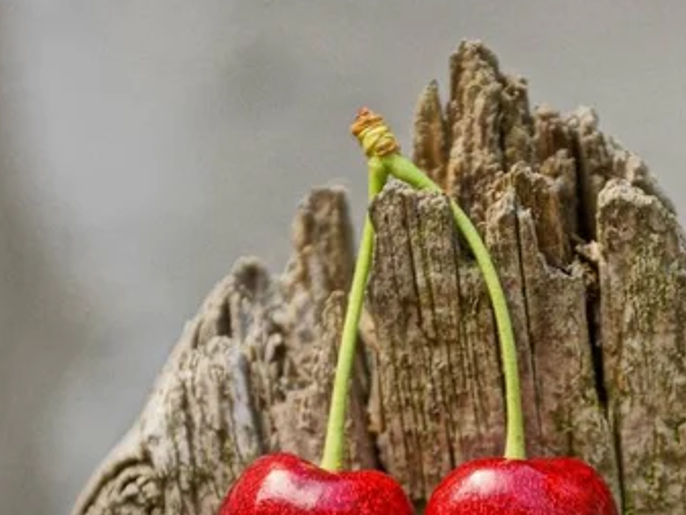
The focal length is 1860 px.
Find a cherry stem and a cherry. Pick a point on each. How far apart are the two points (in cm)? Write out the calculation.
Cherry stem: pixel (353, 328), depth ~ 23.0 cm
Cherry: pixel (507, 503), depth ~ 21.6 cm
Difference across the image ~ 2.8 cm
Depth difference = 23.0 - 21.6 = 1.4 cm
Straight-line distance = sqrt(difference across the image**2 + depth difference**2) = sqrt(2.8**2 + 1.4**2) = 3.1 cm
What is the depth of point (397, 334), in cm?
24.0
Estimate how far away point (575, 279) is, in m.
0.238
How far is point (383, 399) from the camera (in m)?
0.243
